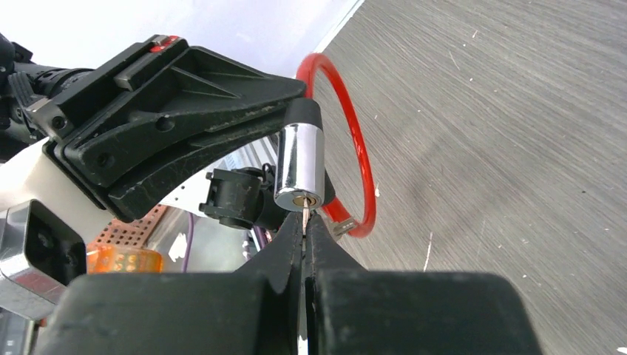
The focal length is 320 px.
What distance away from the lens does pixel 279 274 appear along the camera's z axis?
7.8 centimetres

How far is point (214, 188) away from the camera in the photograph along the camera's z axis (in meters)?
0.455

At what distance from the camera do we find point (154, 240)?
873mm

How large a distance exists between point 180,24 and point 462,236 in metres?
0.588

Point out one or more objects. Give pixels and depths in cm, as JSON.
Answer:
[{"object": "key", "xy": [304, 215], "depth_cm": 13.8}]

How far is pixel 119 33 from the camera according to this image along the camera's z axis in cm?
56.2

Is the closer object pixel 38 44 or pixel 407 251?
pixel 407 251

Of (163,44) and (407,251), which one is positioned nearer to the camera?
(163,44)

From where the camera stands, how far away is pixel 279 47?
0.686 metres

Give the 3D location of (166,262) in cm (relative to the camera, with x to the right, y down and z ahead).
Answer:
(-35.7, 20.2, 79.6)

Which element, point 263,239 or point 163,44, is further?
point 263,239

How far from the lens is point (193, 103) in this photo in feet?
0.583

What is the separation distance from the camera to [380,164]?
458 mm

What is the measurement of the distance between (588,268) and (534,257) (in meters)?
0.039

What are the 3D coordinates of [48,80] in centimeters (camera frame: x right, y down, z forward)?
(-15.6, -6.0, 18.9)

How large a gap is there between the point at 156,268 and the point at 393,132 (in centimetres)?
66.4

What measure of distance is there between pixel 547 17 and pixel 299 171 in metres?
0.393

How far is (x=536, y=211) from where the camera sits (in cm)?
31.6
